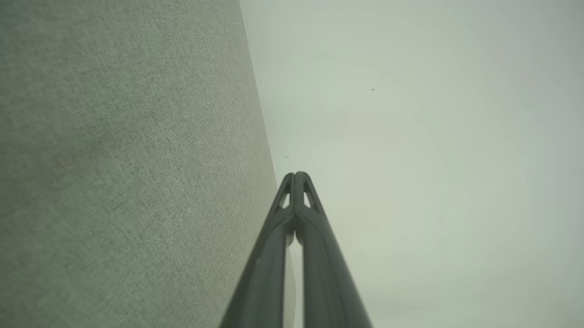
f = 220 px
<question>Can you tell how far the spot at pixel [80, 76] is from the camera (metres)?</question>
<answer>0.115</answer>
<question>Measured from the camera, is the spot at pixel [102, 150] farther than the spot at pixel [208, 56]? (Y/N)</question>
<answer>N</answer>
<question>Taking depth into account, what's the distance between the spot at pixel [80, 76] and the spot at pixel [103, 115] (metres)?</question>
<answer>0.023</answer>
